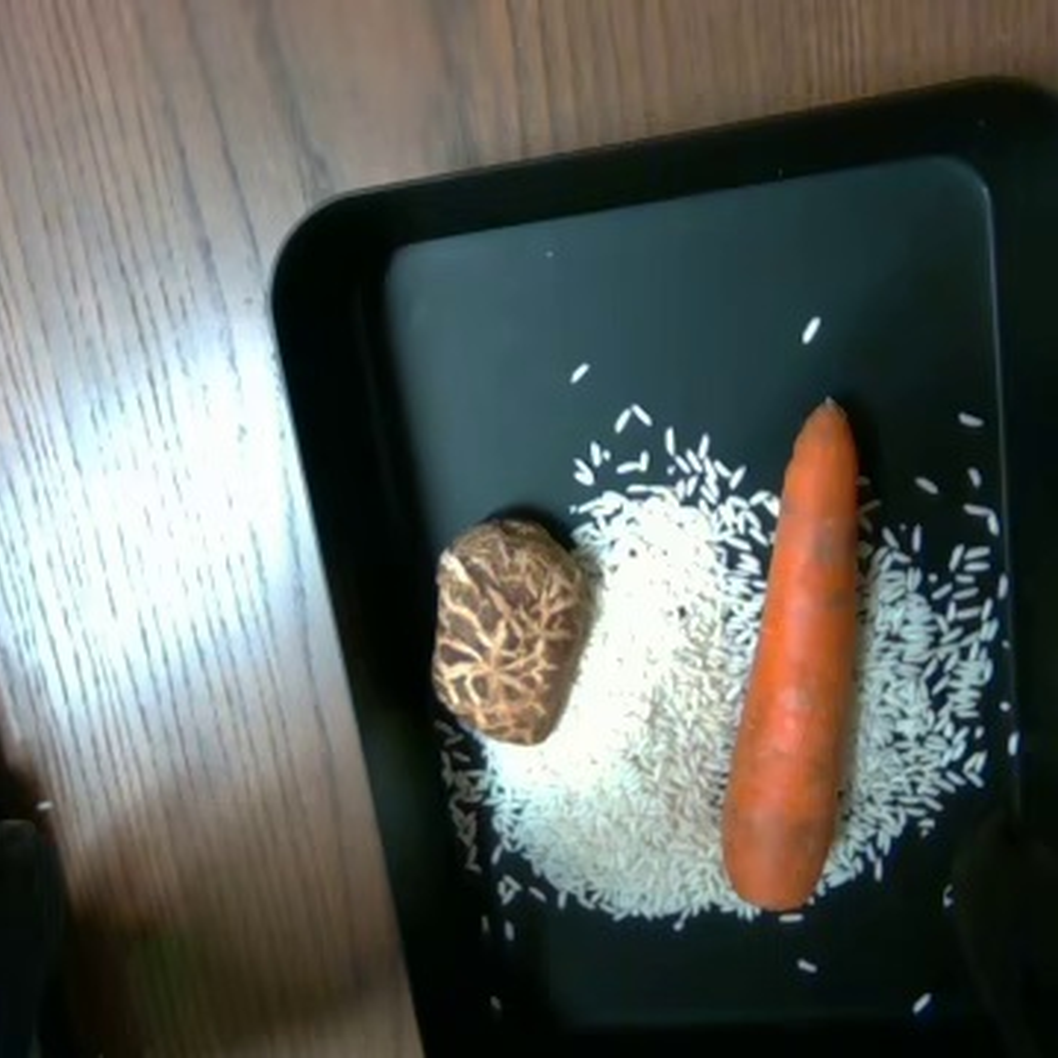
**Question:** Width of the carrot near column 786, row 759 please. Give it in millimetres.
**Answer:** Best guess: 24 mm.

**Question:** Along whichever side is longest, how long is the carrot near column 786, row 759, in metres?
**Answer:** It's about 0.134 m long.

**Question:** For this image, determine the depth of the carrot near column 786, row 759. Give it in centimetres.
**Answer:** It's roughly 24.9 cm from the lens.

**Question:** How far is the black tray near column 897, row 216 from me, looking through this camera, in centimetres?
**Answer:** Roughly 23.7 cm.

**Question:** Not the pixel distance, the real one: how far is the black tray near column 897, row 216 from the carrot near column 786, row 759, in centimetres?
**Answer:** Looks like 14.1 cm.

